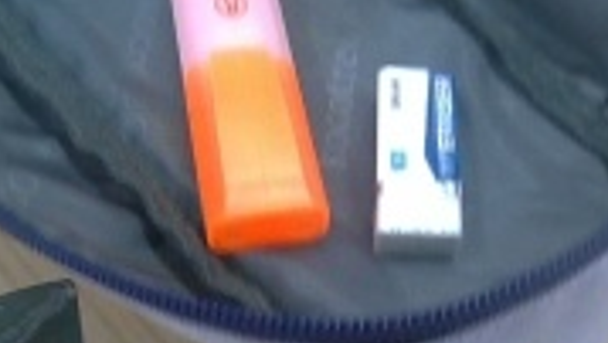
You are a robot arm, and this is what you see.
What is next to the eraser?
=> An orange and pink highlighter is next to the eraser.
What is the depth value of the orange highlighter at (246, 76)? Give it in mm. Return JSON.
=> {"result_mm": 161}
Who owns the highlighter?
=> Can't tell from the photo.
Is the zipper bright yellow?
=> No, the zipper is dark blue.
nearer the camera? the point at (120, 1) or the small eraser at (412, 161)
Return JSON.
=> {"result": "small eraser at (412, 161)"}
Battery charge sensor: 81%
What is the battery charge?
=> 81%
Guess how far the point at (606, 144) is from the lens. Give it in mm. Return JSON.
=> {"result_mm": 170}
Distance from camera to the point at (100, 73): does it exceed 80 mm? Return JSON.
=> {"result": true}
